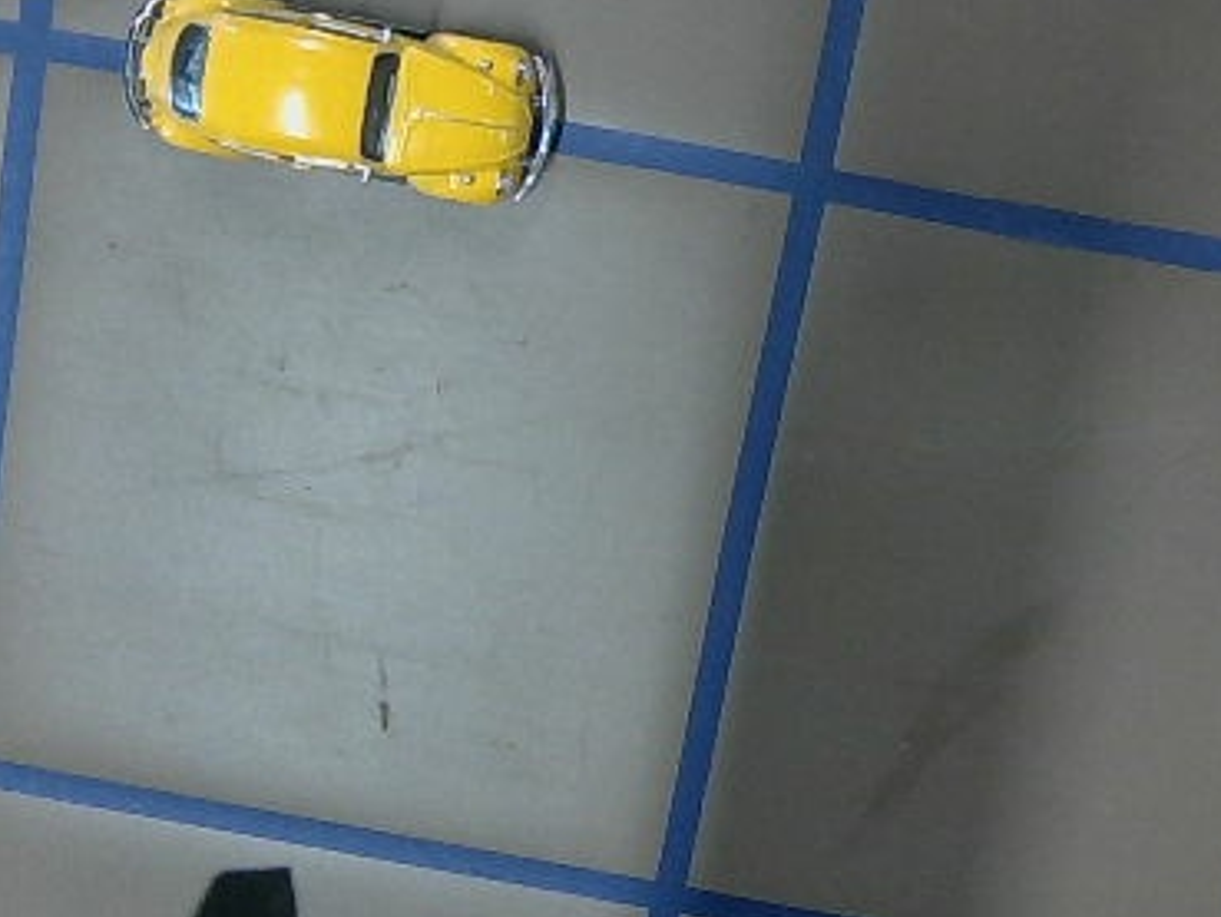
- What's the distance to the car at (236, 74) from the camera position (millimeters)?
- 425 mm
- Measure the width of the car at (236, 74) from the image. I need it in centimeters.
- 4.5 cm
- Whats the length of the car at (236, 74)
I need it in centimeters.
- 12.8 cm
